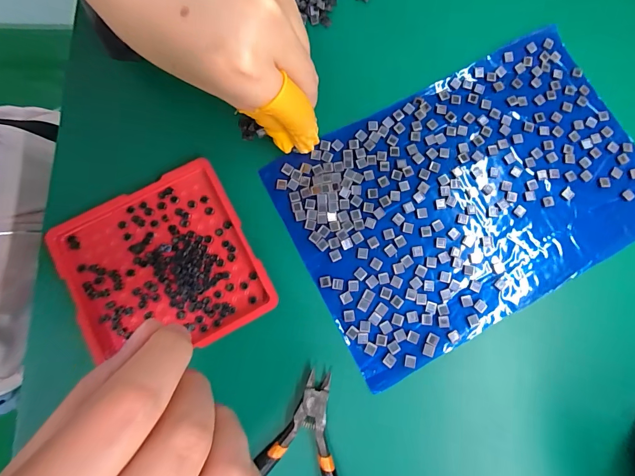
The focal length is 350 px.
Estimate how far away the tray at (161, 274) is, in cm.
20.5
